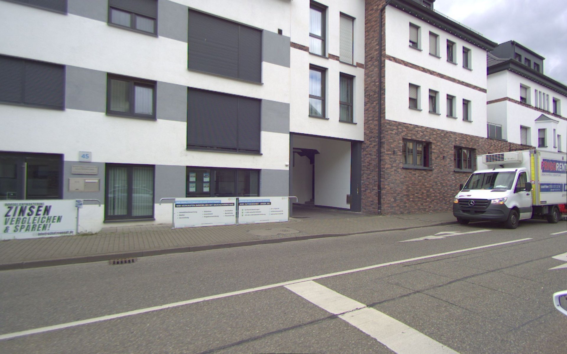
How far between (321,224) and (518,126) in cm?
2017

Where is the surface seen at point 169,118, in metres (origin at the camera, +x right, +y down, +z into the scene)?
(-4.02, -2.02, 10.01)

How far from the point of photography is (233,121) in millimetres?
11335

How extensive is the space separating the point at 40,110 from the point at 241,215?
21.5ft

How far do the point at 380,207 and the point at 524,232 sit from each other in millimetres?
5330

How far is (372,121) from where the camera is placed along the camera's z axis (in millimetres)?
14158

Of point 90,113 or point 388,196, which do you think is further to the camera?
point 388,196

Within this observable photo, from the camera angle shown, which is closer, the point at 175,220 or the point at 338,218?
the point at 175,220

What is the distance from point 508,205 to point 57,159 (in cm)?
1511

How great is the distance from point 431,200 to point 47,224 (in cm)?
1593

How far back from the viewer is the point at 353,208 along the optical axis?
1478cm

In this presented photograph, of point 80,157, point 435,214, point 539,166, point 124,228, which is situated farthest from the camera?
point 435,214

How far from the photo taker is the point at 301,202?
18.9 meters

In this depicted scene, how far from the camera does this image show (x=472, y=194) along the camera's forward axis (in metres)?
11.2

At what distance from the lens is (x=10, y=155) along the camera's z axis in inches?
315

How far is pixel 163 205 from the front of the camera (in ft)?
32.5

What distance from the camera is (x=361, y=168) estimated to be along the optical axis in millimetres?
14691

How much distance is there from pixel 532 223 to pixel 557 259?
778cm

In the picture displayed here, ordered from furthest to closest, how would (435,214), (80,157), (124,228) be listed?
(435,214) → (124,228) → (80,157)

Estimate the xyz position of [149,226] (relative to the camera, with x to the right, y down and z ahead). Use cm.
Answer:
(-453, 150, 968)

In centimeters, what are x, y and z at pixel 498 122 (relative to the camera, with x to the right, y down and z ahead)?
(1479, -379, 2015)

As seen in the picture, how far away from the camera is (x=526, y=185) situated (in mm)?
10820
